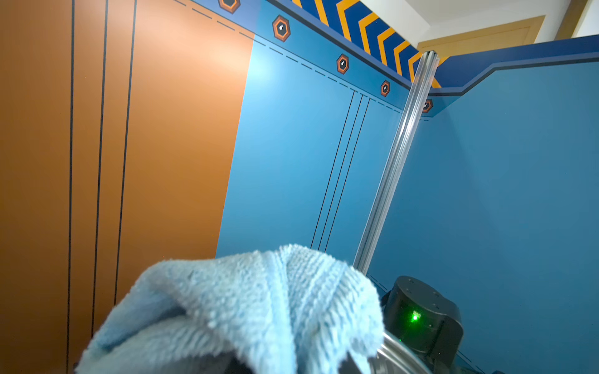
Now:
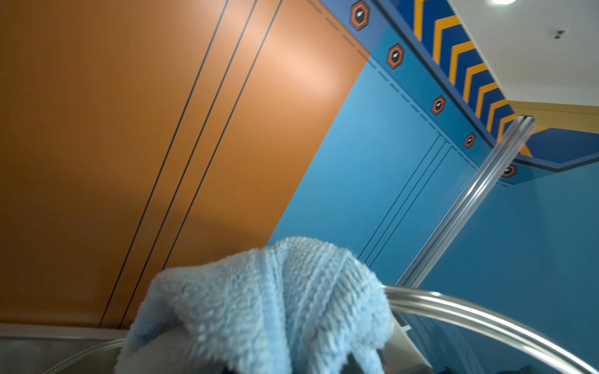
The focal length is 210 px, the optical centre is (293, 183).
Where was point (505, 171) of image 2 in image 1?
[424, 107]
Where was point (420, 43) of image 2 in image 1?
[302, 9]
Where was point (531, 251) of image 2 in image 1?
[454, 171]
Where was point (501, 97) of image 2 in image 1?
[401, 40]
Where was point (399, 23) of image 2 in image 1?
out of view
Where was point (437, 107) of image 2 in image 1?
[342, 65]
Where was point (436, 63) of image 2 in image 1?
[325, 24]
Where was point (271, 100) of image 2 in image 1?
[165, 105]
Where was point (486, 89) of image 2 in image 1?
[385, 36]
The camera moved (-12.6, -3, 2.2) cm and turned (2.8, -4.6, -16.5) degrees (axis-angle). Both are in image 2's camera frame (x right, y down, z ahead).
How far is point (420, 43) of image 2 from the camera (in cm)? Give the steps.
In image 1: (302, 9)
Lens distortion: small, but non-square pixels can throw off triangulation
Depth by eye ≈ 48.0 cm
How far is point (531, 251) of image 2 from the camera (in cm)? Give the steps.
In image 1: (454, 171)
Lens distortion: small
Without the rotation = (454, 171) rotated by (-2.8, 4.6, 16.5) degrees = (478, 233)
Parallax in x = 478 - 531 = -53 px
Pixels from centre = 478 - 293 = 185 px
Depth = (focal length · move right - pixels from centre · move ahead) / parallax = (210 · (-12.6) - 185 · 2.2) / (-53) = (-2646 - 407) / (-53) = -3053 / (-53) = 57.6 cm
